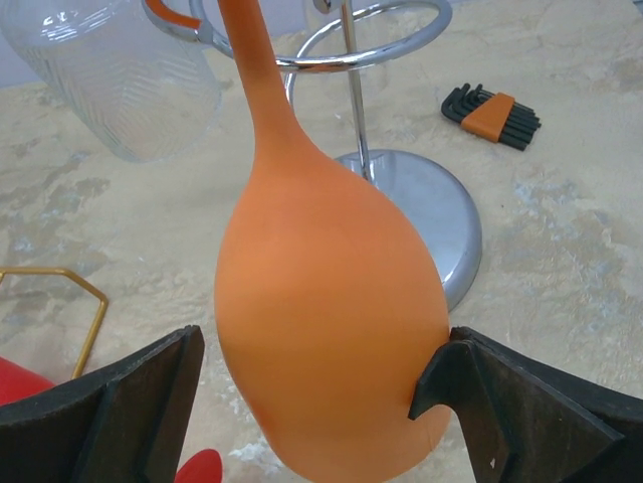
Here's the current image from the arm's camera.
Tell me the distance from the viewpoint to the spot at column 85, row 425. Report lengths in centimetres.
about 7.6 cm

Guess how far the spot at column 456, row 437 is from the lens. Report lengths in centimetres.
about 24.0 cm

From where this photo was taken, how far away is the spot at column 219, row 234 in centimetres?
about 34.7 cm

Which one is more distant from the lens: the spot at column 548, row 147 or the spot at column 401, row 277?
the spot at column 548, row 147

